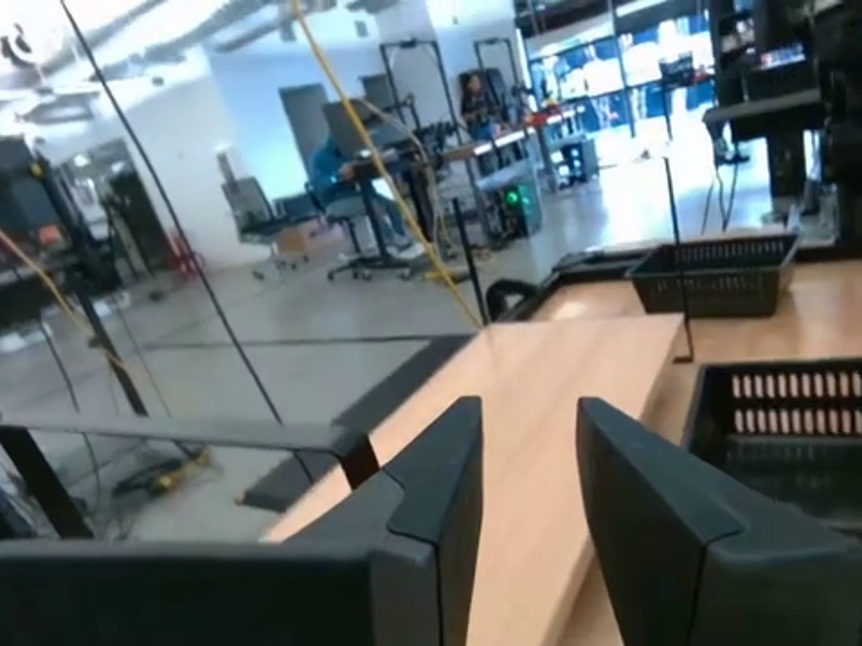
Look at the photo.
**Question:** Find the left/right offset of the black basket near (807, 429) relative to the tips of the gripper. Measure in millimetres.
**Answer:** Roughly 209 mm to the right for the black basket near (807, 429).

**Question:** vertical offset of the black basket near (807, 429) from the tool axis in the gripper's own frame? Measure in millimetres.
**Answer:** For the arm to point straight at the black basket near (807, 429), its up/down shift in the gripper's own frame is 139 mm down.

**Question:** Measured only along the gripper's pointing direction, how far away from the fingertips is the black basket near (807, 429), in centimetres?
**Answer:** Roughly 24.5 cm.

